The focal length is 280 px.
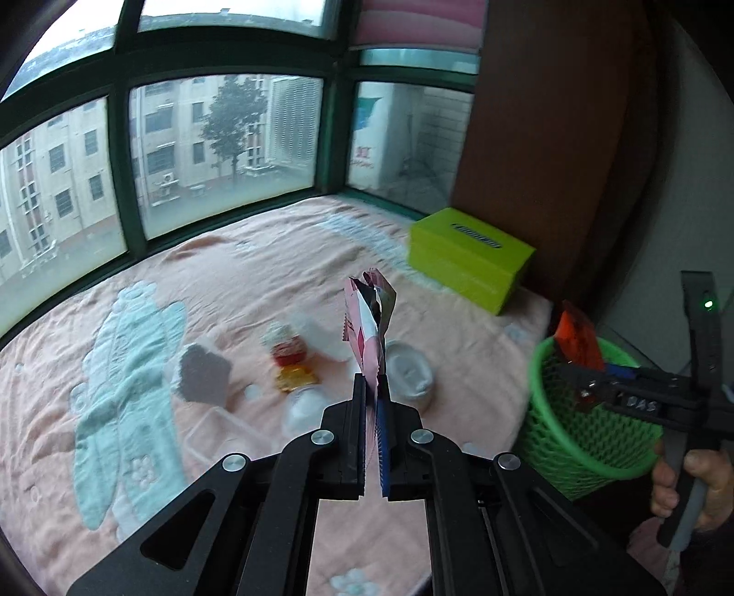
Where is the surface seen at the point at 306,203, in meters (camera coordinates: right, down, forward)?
(-0.175, -0.318, 0.771)

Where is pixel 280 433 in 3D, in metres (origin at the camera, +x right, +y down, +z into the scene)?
(-0.089, 0.126, 0.264)

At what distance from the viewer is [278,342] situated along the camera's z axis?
303mm

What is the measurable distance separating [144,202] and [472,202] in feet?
2.394

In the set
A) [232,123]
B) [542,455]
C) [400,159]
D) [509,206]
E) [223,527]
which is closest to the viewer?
[223,527]

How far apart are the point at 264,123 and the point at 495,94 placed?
57.5 cm

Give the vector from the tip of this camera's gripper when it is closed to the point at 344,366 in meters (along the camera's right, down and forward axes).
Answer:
(-0.027, 0.032, 0.213)

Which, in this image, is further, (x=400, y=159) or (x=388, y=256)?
(x=400, y=159)

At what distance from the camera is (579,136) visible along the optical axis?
12.69 inches

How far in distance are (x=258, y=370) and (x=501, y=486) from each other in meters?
0.316

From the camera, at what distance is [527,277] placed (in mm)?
527

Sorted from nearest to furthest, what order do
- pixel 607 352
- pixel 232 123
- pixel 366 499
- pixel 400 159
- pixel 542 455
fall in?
pixel 366 499 → pixel 542 455 → pixel 607 352 → pixel 232 123 → pixel 400 159

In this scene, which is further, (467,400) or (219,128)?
(219,128)

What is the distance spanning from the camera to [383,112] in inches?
34.35

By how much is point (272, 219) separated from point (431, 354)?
52.0cm

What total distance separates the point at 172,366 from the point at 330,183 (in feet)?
2.481

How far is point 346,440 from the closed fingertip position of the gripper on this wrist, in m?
0.052

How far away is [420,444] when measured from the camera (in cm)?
7.3

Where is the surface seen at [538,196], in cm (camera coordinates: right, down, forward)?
(33.0, -22.2, 43.7)

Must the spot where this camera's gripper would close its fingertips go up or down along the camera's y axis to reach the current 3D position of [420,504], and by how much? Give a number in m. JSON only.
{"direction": "down", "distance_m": 0.146}

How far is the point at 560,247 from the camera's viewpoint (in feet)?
1.480

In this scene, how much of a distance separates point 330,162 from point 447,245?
1.857ft

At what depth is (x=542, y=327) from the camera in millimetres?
438

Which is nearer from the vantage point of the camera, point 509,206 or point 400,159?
point 509,206

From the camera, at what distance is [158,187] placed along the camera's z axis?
1.539 feet

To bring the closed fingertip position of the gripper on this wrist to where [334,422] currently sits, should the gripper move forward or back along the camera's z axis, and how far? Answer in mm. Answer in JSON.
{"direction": "back", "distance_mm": 43}

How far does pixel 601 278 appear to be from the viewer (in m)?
0.653
